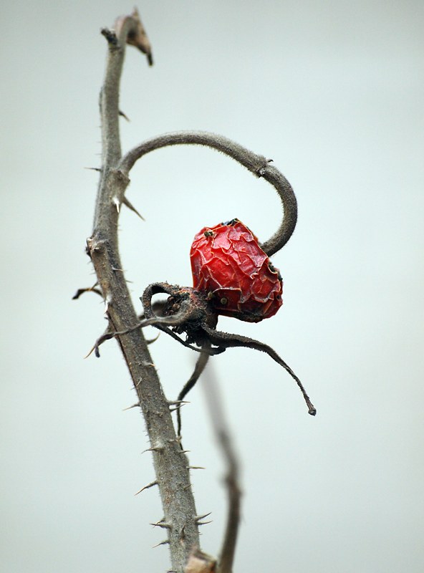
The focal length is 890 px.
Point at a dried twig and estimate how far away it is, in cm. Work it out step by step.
Pixel: (126, 314)
Edge pixels: (104, 30), (177, 567)
Apparent span = √((177 − 104)² + (567 − 30)²) = 542 px
Physical span ≈ 9.4 cm
Depth = focal length × physical span / apparent span = 890 × 9.4 / 542 = 15.4 cm
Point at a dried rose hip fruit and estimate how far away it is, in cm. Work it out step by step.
Pixel: (235, 272)
Edge pixels: (203, 228), (268, 317)
Apparent span = √((268 − 203)² + (317 − 228)²) = 110 px
Physical span ≈ 1.9 cm
Depth = focal length × physical span / apparent span = 890 × 1.9 / 110 = 15.4 cm
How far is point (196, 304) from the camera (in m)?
0.151
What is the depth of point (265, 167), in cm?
15.5
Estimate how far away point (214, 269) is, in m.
0.152
